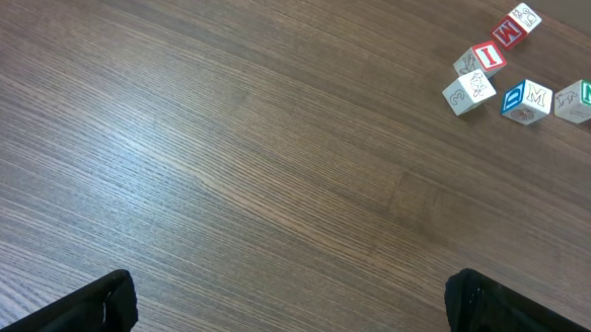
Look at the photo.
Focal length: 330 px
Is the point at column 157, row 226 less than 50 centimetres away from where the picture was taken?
yes
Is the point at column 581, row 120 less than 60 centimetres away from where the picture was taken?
yes
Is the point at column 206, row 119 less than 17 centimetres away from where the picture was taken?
no
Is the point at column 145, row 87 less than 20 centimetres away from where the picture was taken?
no
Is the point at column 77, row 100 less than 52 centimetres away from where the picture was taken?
yes
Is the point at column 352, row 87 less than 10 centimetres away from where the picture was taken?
no
